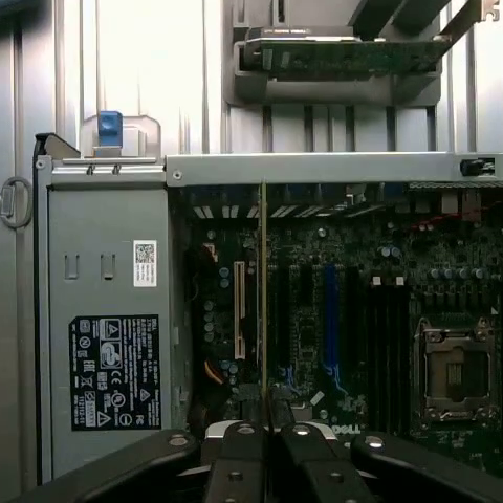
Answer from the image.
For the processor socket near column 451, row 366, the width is 8 centimetres.
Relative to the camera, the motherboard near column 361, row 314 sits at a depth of 37 centimetres.
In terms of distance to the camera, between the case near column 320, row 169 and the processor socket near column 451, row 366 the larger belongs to the processor socket.
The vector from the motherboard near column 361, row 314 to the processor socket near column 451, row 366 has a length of 9 centimetres.
